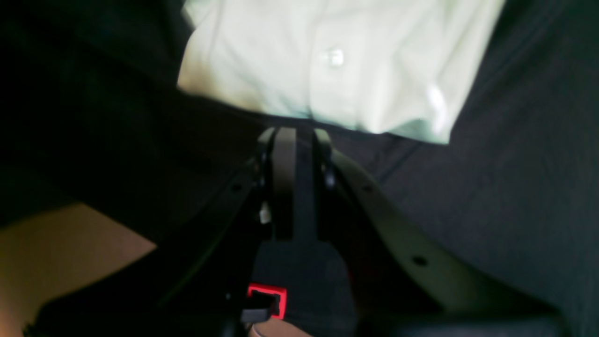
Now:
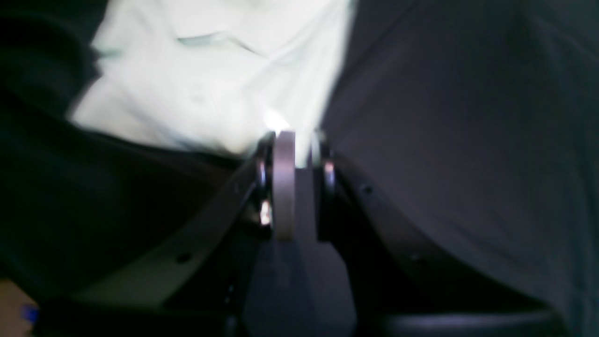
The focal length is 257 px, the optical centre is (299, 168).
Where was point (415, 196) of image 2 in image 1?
[586, 190]
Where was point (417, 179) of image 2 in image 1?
[594, 170]
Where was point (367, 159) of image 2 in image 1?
[529, 143]
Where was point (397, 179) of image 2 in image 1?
[566, 168]
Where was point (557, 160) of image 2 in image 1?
out of view
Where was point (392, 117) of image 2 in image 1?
[579, 84]
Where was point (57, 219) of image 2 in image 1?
[181, 195]
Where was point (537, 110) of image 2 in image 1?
out of view
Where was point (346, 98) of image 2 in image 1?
[513, 57]
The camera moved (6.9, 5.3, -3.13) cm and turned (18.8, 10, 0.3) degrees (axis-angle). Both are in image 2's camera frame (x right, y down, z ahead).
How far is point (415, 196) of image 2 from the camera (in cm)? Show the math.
Same point in image 1: (586, 190)
Lens distortion: too large to triangulate
Depth ≈ 23.0 cm
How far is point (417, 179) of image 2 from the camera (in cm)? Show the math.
Same point in image 1: (594, 170)
Lens distortion: too large to triangulate
Depth ≈ 23.2 cm
